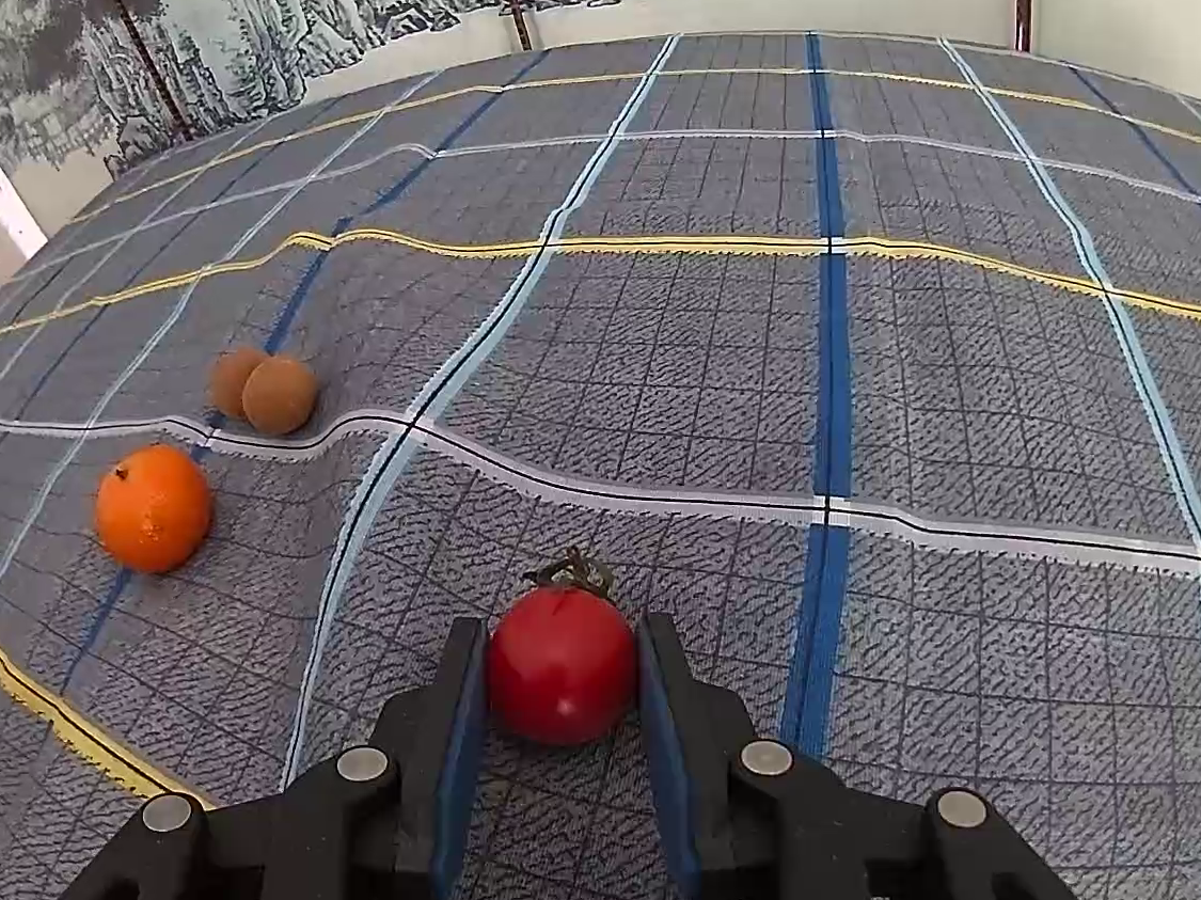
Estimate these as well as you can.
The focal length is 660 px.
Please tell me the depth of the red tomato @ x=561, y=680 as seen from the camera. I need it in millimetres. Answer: 106 millimetres
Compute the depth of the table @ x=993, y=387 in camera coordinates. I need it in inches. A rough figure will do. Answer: 6 inches
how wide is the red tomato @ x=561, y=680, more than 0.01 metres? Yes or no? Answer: Yes
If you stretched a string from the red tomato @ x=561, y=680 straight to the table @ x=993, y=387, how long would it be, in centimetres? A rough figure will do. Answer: 14 centimetres
